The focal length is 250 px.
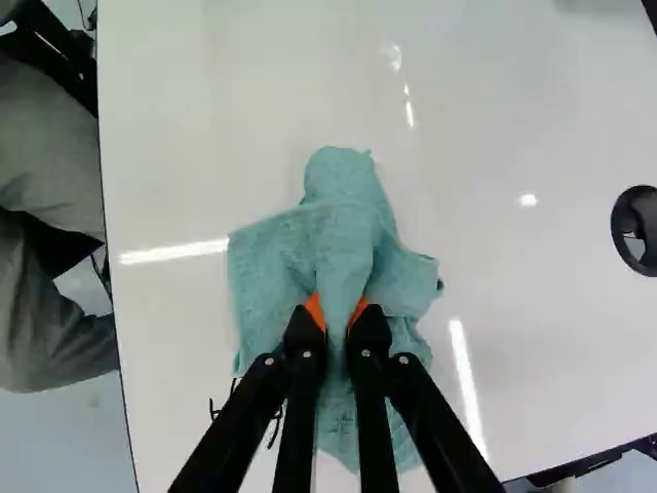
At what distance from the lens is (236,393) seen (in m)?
0.11

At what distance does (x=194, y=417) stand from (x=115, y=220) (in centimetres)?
17.8

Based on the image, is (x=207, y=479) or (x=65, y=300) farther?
(x=65, y=300)

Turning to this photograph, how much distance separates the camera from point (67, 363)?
43.7 cm

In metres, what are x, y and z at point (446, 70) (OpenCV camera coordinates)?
(0.104, -0.177, 0.231)

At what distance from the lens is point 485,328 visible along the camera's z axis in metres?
0.21

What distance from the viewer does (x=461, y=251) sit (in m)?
0.21

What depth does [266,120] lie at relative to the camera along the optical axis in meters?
0.22

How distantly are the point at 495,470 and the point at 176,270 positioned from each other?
0.31m

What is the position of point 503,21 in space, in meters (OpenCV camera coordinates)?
(0.168, -0.238, 0.238)

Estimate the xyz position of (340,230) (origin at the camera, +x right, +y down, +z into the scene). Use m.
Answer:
(0.002, -0.015, 0.144)

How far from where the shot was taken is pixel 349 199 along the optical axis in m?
0.15

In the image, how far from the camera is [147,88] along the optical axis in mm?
220

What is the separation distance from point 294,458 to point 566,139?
329 mm

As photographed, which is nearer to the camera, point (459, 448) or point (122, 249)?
point (459, 448)

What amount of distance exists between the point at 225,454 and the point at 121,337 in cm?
18.0

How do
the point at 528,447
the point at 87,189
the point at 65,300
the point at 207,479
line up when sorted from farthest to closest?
the point at 65,300 > the point at 87,189 > the point at 528,447 > the point at 207,479

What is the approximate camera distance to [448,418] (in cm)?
9.6

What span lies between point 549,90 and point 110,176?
417 millimetres

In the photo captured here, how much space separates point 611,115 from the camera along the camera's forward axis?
0.23 meters

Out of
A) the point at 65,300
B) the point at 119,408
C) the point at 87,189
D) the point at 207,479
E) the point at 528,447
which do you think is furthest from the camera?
the point at 119,408

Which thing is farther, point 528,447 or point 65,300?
point 65,300

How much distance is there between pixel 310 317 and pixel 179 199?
0.17 metres
